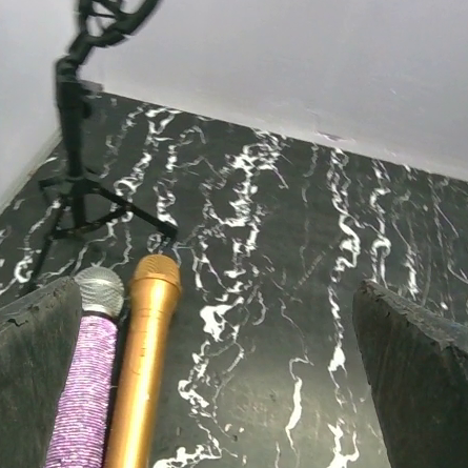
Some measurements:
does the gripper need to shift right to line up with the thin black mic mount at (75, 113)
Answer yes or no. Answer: no
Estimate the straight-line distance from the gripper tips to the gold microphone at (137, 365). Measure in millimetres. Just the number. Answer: 244
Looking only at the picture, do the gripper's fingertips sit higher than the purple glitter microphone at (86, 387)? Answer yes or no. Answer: yes
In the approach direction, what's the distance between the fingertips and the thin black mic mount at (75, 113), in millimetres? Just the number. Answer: 235
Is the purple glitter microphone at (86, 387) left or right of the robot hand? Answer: left
